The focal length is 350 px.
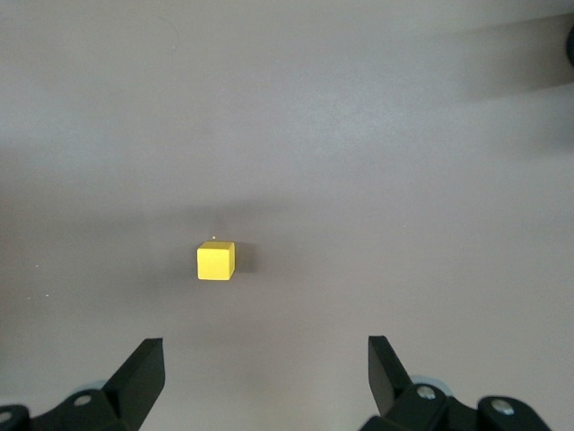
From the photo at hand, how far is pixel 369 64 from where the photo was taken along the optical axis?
51.7 centimetres

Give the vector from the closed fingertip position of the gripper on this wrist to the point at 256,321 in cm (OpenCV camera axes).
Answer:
(-4.6, 12.0, 43.0)

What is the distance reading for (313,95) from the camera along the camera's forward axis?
1.730ft

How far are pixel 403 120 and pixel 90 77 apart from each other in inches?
19.18

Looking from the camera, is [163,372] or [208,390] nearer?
[163,372]

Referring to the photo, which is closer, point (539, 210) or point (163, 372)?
point (163, 372)

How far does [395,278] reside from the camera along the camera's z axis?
1.881 ft

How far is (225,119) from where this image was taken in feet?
1.76

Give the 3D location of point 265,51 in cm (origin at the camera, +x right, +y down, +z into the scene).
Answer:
(-3.5, -24.8, 51.9)

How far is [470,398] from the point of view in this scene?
60.6 cm

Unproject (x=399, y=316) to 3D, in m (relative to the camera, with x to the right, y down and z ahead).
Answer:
(0.186, 0.168, 0.584)

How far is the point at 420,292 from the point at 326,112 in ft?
1.08

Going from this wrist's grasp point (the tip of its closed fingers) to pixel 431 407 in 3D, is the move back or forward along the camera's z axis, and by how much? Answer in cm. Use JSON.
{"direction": "back", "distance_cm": 6.6}

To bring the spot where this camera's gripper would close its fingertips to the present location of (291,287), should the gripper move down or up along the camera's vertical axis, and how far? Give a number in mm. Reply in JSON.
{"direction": "down", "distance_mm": 59}

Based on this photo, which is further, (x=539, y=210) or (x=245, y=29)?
(x=539, y=210)

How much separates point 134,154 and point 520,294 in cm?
67.0

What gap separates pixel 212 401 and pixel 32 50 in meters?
0.65

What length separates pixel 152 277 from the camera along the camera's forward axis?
1.920ft

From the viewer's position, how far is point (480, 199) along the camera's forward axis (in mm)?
547

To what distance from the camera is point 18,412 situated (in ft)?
0.32

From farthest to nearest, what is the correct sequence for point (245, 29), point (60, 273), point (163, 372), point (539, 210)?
point (60, 273), point (539, 210), point (245, 29), point (163, 372)

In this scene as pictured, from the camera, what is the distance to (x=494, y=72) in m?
0.51

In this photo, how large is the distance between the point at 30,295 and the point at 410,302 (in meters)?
0.65

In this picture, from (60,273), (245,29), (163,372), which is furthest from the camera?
(60,273)

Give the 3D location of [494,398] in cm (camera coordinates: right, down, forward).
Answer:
(6.0, 5.3, 10.1)

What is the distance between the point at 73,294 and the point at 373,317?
0.52 m

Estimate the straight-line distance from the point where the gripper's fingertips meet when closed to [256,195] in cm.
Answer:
40.6
